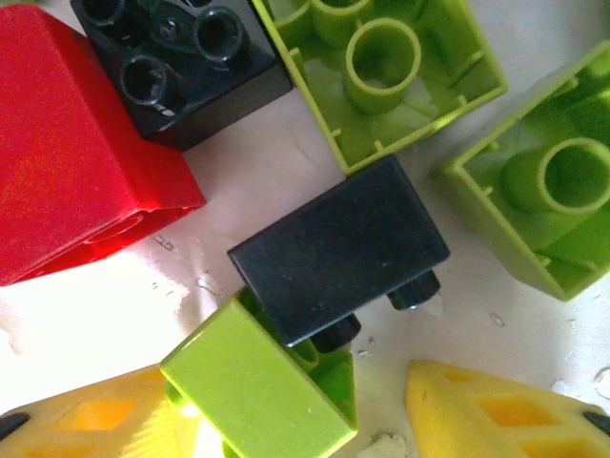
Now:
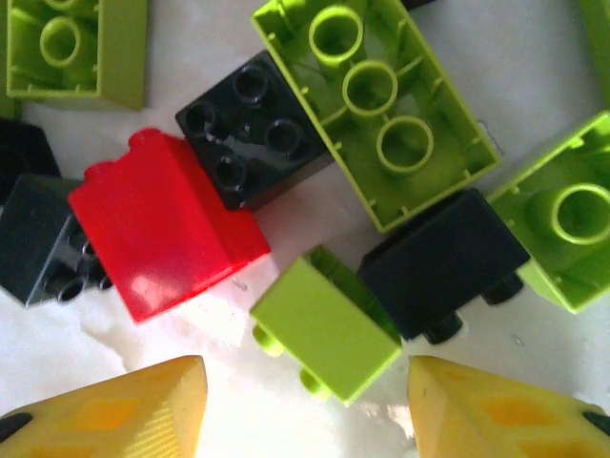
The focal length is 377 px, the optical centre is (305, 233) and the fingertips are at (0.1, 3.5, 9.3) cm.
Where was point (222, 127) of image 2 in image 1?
[136, 18]
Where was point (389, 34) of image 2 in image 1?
out of view
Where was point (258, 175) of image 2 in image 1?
[185, 90]
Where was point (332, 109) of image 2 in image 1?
[291, 8]
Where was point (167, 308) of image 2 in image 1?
[53, 267]
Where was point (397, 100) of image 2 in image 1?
[376, 2]
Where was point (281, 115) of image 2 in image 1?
[219, 7]
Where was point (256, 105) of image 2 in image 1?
out of view
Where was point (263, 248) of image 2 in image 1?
[195, 198]
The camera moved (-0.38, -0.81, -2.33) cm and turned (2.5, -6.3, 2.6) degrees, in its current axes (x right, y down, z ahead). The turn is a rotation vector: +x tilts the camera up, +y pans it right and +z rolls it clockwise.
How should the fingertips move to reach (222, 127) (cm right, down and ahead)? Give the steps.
Same point in image 1: (136, 18)
Lens distortion: small
With the camera's turn undone = (136, 18) rotated by (-2.5, 6.3, -2.6) degrees = (178, 54)
Parallax in y = 54 - 127 = -73 px
Pixels from centre = 54 - 233 = -179 px
Depth = (focal length * move down - pixels from centre * move ahead) / parallax = (377 * (-0.81) - (-179) * (-2.33)) / (-73) = (-305.37 - 417.07) / (-73) = -722.44 / (-73) = 9.9 cm
Right of the camera = (x - centre x) * depth / focal length = (222 - 305) * 9.9 / 377 = -2.2 cm
Down from the camera = (y - centre y) * depth / focal length = (127 - 233) * 9.9 / 377 = -2.8 cm
Offset = (right, down, depth) - fingertips = (-2.2, -2.8, 9.9) - (0.1, 3.5, 9.3) = (-2.3, -6.3, 0.6) cm
Between the fingers? no
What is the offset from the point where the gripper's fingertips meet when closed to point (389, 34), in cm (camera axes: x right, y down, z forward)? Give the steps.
Same point in image 1: out of view, so can't triangulate
Depth ~ 10.1 cm
Right of the camera = (x - centre x) * depth / focal length = (389 - 305) * 10.1 / 377 = 2.3 cm
Down from the camera = (y - centre y) * depth / focal length = (34 - 233) * 10.1 / 377 = -5.3 cm
Offset = (right, down, depth) - fingertips = (2.3, -5.3, 10.1) - (0.1, 3.5, 9.3) = (2.2, -8.8, 0.8) cm
Between the fingers? no
